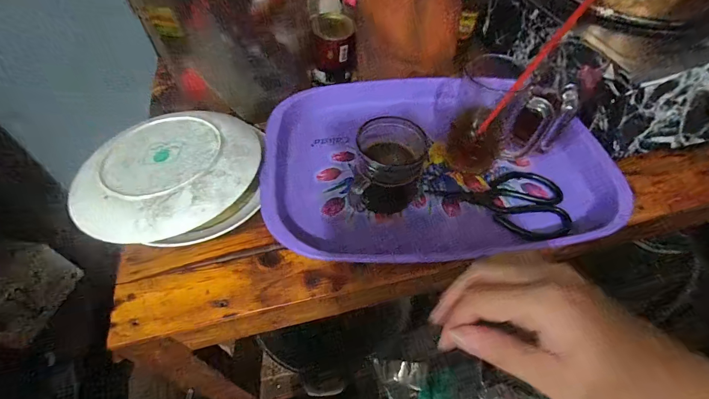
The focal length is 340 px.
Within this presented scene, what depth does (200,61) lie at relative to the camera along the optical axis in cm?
42.8

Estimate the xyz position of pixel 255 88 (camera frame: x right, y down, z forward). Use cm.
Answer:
(-14.1, -15.8, 47.8)

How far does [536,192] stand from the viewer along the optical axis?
1.368 feet

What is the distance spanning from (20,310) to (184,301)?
0.575 meters

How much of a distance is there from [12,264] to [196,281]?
568 mm

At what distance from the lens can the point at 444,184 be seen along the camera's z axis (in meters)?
0.424

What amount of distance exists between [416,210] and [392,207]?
0.094 ft

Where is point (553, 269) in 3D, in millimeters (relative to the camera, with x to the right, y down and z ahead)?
(109, 38, 184)

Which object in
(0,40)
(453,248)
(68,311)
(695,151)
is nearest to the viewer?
(453,248)

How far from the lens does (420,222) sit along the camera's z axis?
1.273 ft

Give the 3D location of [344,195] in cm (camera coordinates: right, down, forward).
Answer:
(-1.3, -0.4, 40.4)

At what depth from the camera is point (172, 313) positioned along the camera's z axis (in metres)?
0.320

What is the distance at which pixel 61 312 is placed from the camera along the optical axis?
0.717 m

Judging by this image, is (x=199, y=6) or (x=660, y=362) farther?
(x=199, y=6)

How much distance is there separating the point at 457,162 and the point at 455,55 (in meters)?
0.190

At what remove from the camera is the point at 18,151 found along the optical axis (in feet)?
2.111

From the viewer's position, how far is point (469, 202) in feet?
1.348

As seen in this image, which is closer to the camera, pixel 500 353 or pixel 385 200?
pixel 500 353

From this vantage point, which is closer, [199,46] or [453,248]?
[453,248]

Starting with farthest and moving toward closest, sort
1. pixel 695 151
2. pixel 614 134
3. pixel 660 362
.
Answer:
pixel 695 151
pixel 614 134
pixel 660 362

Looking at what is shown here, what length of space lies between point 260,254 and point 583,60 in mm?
472

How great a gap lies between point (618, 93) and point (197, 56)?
518mm

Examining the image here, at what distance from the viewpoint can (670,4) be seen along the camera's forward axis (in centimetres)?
42.4
